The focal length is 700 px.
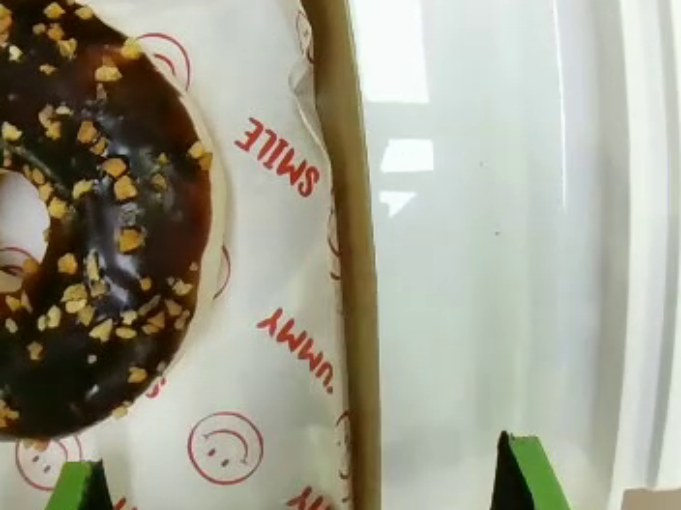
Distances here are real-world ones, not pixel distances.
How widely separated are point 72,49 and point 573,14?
10.1 cm

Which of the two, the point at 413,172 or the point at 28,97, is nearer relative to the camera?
the point at 28,97

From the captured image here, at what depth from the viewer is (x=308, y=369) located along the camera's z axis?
0.154m

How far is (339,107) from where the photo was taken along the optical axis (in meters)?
0.127

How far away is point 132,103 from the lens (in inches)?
4.60

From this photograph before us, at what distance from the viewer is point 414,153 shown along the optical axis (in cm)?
14.6

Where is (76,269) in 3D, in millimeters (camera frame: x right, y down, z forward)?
(-46, 3, 116)

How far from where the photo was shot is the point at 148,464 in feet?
0.520

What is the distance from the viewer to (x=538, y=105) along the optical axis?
0.470 feet

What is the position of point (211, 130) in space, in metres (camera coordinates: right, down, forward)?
(-0.027, -0.027, 0.147)

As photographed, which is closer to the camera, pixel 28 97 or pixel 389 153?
pixel 28 97

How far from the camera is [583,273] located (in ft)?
0.488

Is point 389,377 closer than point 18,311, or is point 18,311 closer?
point 18,311

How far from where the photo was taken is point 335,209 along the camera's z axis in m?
0.139

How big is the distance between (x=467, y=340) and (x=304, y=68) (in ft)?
0.225

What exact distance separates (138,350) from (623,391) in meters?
0.098

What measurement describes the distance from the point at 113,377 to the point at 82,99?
51 mm

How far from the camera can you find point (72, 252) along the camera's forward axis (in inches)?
4.57

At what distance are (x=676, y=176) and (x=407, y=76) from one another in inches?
2.31

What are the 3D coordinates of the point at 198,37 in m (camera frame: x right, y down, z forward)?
(-0.029, -0.046, 0.141)

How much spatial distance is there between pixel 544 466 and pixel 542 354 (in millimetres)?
36
